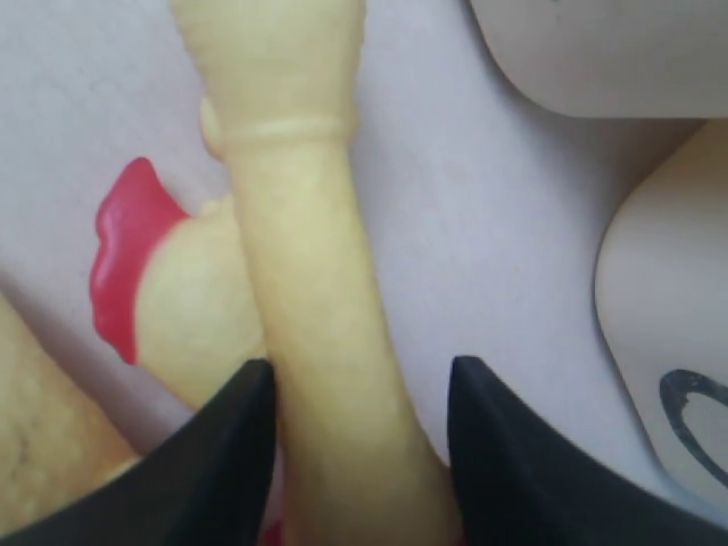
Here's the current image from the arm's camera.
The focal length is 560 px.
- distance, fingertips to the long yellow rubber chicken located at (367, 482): 2.0 cm.
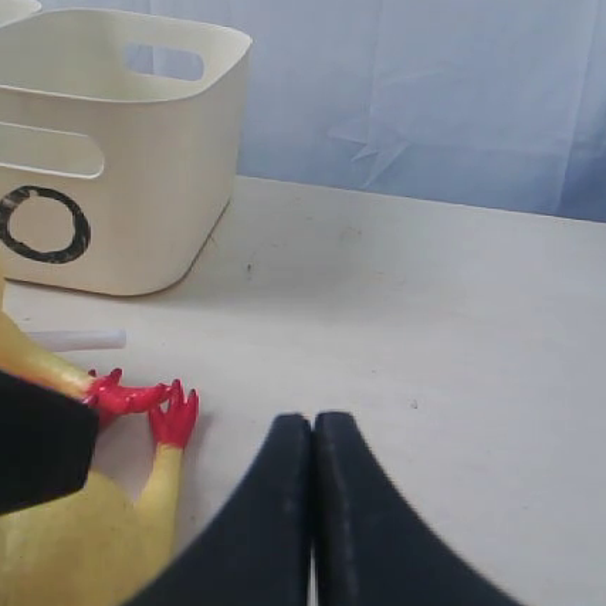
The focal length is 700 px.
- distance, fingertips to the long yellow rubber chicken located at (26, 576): 15.2 cm.
